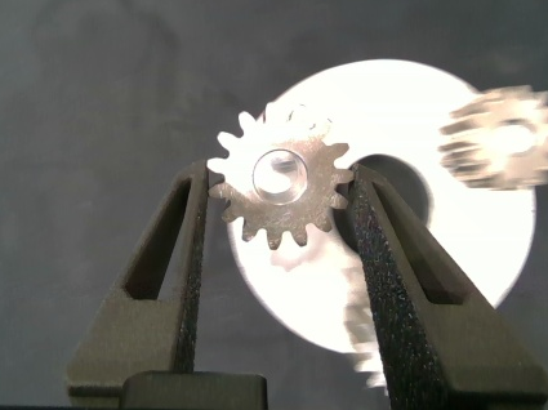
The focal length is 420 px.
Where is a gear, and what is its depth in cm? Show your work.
Location: (506, 143)
Opposite edges: (507, 88), (507, 188)
Size in pixels = 188 − 88 = 100 px
Physical size ≈ 4.1 cm
Distance = focal length × physical size / size in pixels = 420 × 4.1 / 100 = 17.2 cm
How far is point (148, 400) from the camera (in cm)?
6.0
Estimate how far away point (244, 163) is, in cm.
11.3
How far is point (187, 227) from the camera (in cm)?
9.5
